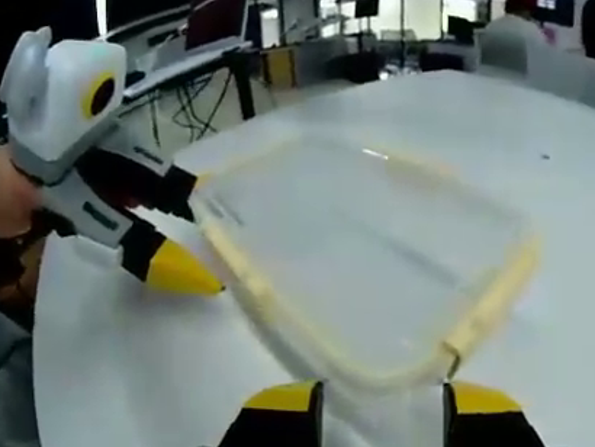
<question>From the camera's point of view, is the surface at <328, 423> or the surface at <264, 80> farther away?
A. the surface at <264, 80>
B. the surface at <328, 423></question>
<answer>A.</answer>
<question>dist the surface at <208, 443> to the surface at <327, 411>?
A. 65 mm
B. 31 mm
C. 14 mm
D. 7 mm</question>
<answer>A.</answer>
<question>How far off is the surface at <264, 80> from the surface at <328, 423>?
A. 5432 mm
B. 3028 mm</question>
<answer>A.</answer>
